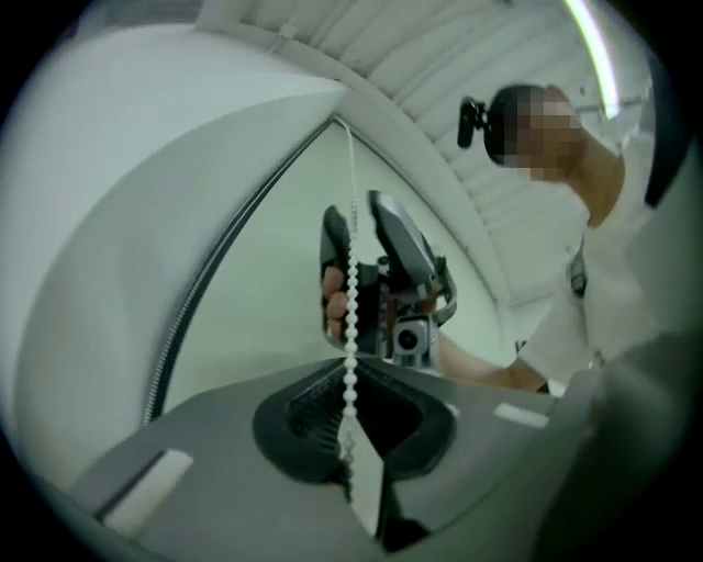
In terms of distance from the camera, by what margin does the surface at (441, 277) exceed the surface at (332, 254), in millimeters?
38
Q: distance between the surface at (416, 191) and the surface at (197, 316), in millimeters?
1345
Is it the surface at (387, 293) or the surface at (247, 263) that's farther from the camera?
surface at (247, 263)
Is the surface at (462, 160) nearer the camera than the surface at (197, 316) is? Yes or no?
No.
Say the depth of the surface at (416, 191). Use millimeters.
1080
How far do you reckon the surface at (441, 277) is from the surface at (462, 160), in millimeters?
1582
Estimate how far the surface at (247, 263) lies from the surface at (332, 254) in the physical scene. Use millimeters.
225
